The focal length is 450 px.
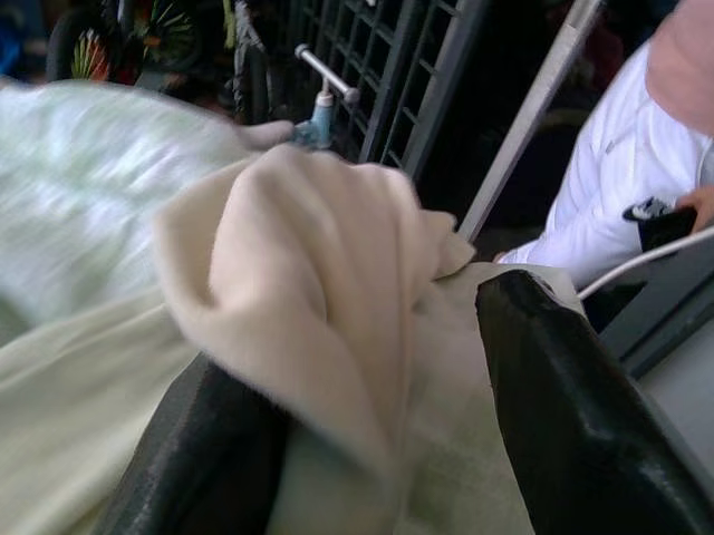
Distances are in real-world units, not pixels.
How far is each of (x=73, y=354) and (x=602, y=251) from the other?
2.686ft

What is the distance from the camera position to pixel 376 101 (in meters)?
1.16

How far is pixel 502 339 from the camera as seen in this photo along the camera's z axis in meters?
0.09

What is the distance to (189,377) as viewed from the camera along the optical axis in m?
0.06

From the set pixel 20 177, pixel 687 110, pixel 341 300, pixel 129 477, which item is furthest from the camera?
pixel 687 110

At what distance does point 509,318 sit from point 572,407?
2.4 centimetres

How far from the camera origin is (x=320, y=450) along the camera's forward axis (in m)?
0.07

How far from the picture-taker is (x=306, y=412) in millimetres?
63

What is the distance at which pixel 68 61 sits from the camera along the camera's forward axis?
1.04 m

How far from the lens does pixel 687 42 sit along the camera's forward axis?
0.66 metres

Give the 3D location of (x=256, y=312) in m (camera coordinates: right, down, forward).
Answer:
(-0.015, 0.008, 0.065)

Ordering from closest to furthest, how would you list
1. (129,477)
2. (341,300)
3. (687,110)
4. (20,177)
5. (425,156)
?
1. (129,477)
2. (341,300)
3. (20,177)
4. (687,110)
5. (425,156)

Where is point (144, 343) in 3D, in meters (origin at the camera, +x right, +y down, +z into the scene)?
(-0.046, 0.018, 0.099)

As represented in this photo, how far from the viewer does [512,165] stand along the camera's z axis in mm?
999

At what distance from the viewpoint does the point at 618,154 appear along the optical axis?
73.1 cm

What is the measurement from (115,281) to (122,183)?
1.69 inches

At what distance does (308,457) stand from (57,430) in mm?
49

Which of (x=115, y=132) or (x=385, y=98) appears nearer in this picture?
(x=115, y=132)

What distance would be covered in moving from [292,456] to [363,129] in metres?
1.26

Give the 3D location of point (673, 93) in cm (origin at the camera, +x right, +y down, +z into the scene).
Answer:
(47.1, -24.7, 67.7)

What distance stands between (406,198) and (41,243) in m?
0.10

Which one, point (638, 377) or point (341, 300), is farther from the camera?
point (638, 377)

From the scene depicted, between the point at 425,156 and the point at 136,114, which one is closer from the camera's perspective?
the point at 136,114
